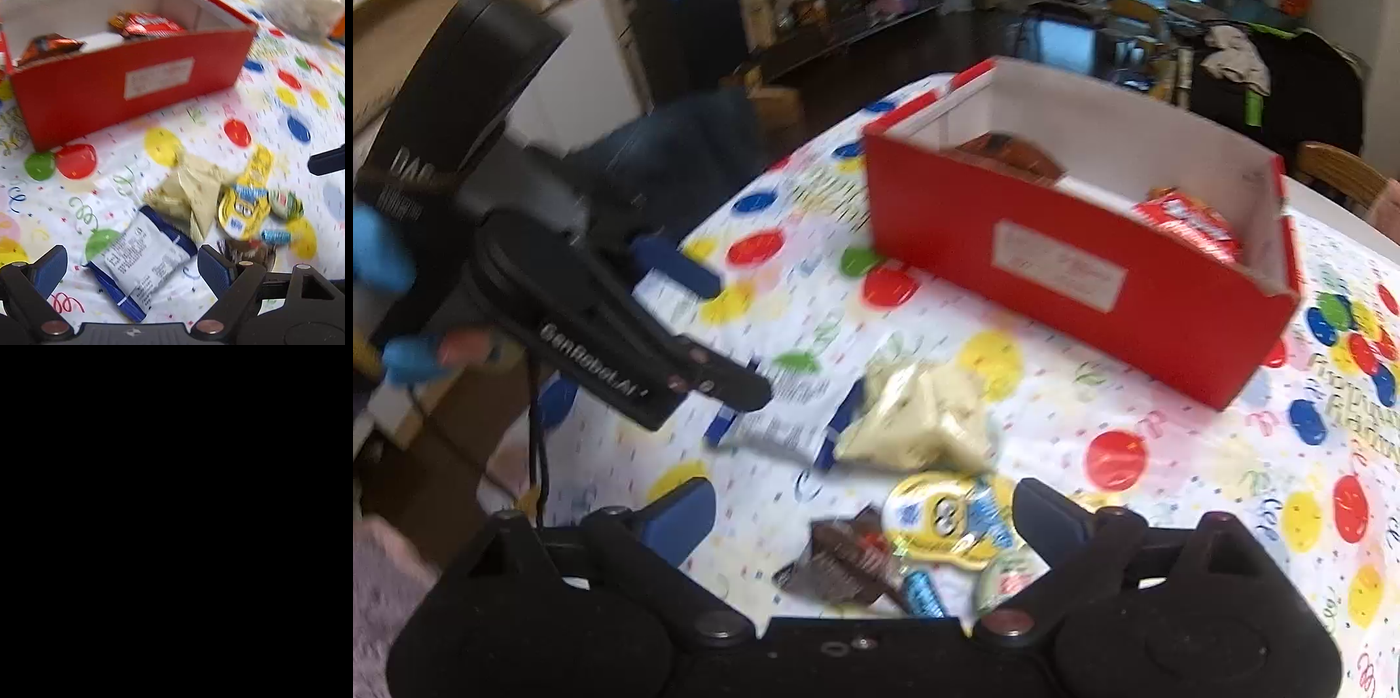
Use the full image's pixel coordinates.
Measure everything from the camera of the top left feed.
the white packet near 146,262 measured width = 53 mm
depth of the tablecloth near 2,198 = 237 mm
